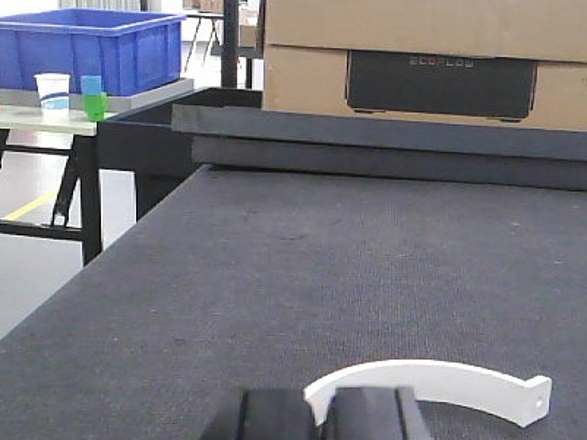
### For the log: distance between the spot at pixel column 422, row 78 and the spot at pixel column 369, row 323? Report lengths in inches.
About 20.3in, straight-line.

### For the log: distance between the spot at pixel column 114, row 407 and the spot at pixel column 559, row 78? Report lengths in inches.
About 28.9in, straight-line.

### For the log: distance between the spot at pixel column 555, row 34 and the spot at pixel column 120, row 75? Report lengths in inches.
About 38.4in, straight-line.

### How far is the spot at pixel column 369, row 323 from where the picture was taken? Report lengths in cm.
Close to 54.5cm.

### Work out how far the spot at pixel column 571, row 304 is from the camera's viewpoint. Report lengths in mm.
582mm or so.

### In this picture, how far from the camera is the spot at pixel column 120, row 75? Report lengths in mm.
Roughly 1594mm.

